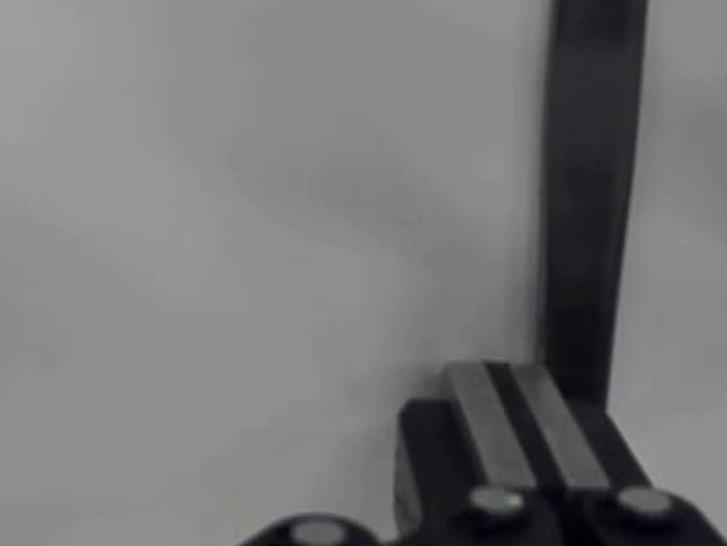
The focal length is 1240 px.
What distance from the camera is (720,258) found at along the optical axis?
167 millimetres

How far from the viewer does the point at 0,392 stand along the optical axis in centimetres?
16.5

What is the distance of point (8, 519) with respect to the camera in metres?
0.17

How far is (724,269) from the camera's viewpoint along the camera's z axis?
6.60 inches

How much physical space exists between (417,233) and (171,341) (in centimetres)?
3.6

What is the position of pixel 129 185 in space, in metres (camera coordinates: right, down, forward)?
(-0.031, -0.011, 0.160)

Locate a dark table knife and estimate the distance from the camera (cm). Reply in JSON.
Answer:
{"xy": [604, 6], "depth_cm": 15.9}

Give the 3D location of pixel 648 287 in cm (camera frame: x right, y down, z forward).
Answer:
(3.7, 0.2, 16.8)

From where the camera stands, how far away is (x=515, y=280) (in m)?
0.17

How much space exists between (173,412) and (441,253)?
42 millimetres

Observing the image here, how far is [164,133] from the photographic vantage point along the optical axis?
15.9 cm

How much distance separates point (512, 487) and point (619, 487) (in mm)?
12

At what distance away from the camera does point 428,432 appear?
5.92 inches

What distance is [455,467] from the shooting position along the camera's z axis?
14.0 cm

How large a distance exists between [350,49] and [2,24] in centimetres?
4.4
